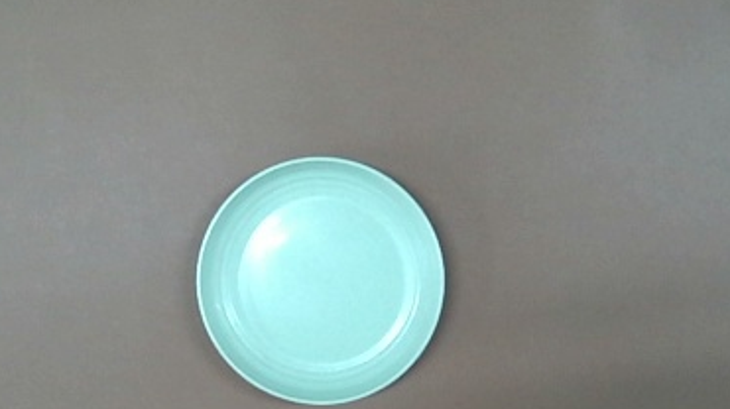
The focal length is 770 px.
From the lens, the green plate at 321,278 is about 63.7 cm away.
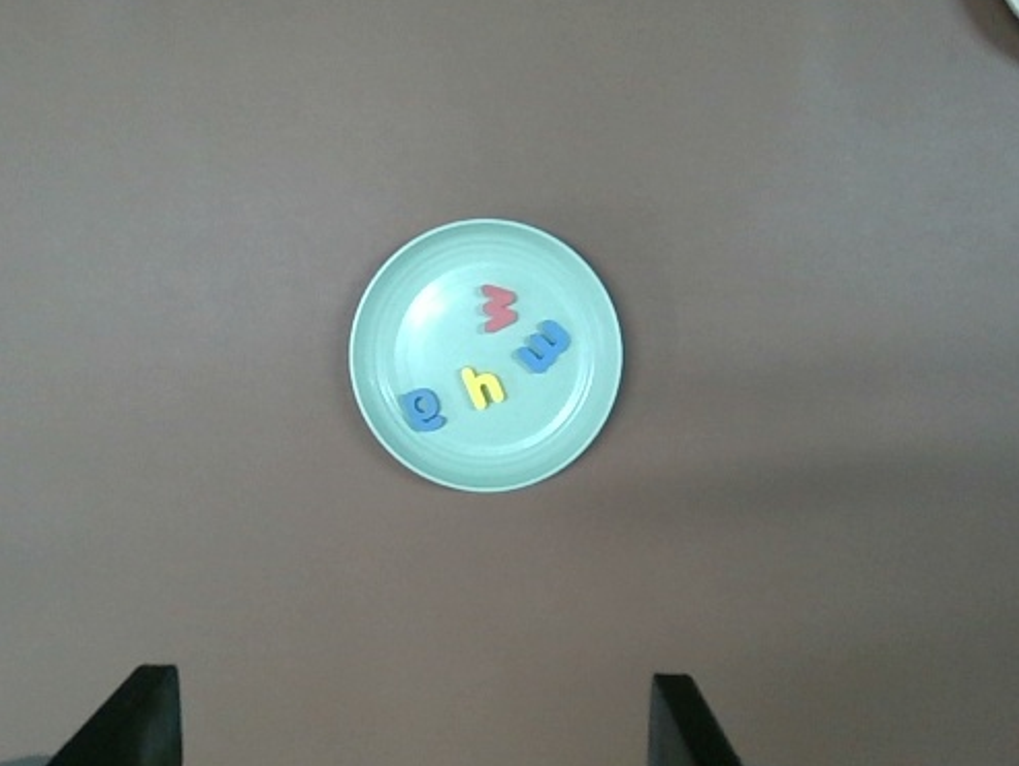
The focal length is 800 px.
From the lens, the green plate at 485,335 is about 60.6 cm away.
